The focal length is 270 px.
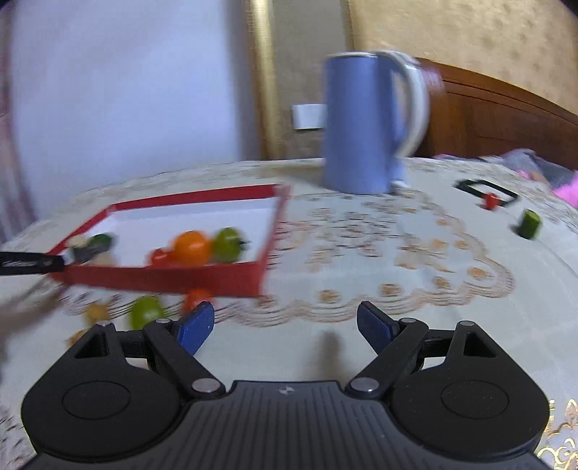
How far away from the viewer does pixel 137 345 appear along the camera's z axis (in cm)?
7.9

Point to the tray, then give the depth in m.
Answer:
(162, 278), 0.221 m

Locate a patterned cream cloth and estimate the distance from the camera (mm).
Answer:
(379, 253), 263 mm

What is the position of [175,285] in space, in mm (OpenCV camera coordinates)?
(-99, 39, 224)

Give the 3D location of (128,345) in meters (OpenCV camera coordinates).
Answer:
(-0.055, 0.036, 0.078)

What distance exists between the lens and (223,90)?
875 mm

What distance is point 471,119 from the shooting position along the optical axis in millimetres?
865

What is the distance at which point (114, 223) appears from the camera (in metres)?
0.407

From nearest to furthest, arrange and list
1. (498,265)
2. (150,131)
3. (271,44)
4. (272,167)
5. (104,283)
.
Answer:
1. (498,265)
2. (104,283)
3. (272,167)
4. (271,44)
5. (150,131)

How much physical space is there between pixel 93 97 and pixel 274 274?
3.740 feet

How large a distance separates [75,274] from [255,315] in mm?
221

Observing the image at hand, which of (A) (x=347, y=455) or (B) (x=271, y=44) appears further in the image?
(B) (x=271, y=44)

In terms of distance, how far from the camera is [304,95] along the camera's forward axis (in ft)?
2.754

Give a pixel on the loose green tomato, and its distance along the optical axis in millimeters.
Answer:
[145, 312], 175 millimeters

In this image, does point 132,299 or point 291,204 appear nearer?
point 132,299

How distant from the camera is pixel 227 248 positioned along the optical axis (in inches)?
10.15

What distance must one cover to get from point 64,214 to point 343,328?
0.745 meters

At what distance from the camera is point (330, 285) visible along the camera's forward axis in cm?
22.9

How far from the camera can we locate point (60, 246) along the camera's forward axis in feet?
0.948

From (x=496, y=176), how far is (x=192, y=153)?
1.004 m
